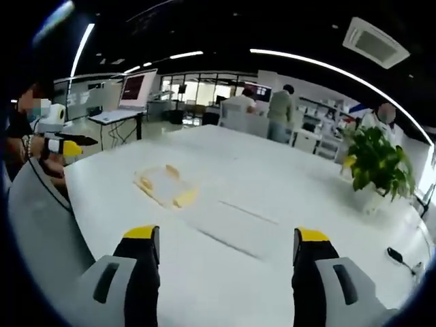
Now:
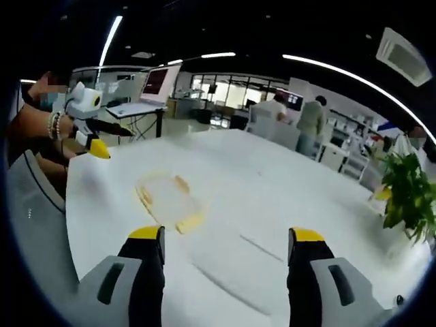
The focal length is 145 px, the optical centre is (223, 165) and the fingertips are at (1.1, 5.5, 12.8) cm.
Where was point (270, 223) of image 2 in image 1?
[252, 194]
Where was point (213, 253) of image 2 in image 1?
[208, 219]
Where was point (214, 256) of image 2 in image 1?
[210, 220]
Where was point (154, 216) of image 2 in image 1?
[154, 198]
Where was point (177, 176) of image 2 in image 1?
[167, 165]
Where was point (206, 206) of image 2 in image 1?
[197, 186]
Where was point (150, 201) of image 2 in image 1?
[150, 186]
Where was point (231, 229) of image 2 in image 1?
[220, 200]
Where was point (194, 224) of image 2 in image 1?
[189, 200]
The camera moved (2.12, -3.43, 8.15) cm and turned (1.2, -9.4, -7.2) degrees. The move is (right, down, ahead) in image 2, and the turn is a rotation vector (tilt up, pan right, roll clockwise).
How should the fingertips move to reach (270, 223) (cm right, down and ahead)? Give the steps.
Match in image 1: (252, 194)
Lens distortion: too large to triangulate
Depth: about 30.2 cm
Right of the camera: about 10.9 cm
Down from the camera: about 13.2 cm
Offset = (right, down, depth) - fingertips = (10.9, 13.2, 30.2) - (1.1, 5.5, 12.8) = (9.8, 7.7, 17.4) cm
Would the fingertips close on that exact spot? no
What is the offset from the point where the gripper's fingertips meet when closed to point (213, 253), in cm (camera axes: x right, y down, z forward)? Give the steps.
Match in image 1: (208, 219)
Lens distortion: too large to triangulate
Depth: about 21.3 cm
Right of the camera: about -1.7 cm
Down from the camera: about 15.0 cm
Offset = (right, down, depth) - fingertips = (-1.7, 15.0, 21.3) - (1.1, 5.5, 12.8) = (-2.8, 9.5, 8.5) cm
Would the fingertips close on that exact spot? no
